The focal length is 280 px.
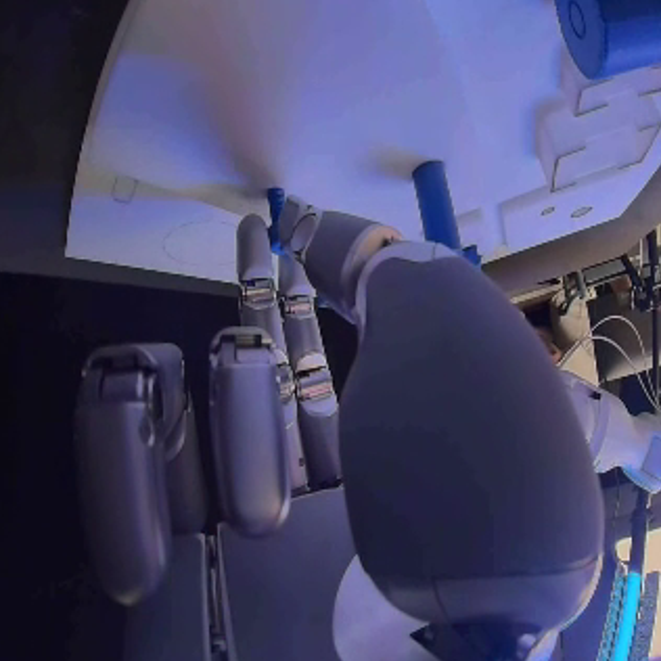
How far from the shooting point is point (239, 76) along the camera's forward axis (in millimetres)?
76

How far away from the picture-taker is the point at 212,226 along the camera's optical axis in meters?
0.16

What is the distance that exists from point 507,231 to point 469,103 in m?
0.16

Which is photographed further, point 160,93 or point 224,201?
point 224,201

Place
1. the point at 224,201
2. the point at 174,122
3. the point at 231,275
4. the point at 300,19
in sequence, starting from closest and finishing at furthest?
the point at 300,19 < the point at 174,122 < the point at 224,201 < the point at 231,275

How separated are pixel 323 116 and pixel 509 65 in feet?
0.25

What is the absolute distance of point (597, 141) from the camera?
86 mm

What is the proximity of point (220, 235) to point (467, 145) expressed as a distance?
14.9 cm

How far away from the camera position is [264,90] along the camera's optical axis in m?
0.08

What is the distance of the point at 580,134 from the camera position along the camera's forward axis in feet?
0.28

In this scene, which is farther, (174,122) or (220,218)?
(220,218)

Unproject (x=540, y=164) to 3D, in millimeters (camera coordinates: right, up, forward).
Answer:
(130, 84, 134)

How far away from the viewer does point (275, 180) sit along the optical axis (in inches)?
5.16

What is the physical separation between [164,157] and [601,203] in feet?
1.07

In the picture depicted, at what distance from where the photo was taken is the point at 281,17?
0.200 ft

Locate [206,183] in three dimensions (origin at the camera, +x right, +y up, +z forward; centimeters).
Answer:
(-6.0, 5.5, 12.1)

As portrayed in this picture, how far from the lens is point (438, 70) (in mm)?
81

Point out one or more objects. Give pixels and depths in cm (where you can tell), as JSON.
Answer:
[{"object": "standing peg", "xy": [434, 201], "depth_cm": 11.8}, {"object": "small blue pin", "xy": [275, 206]}]
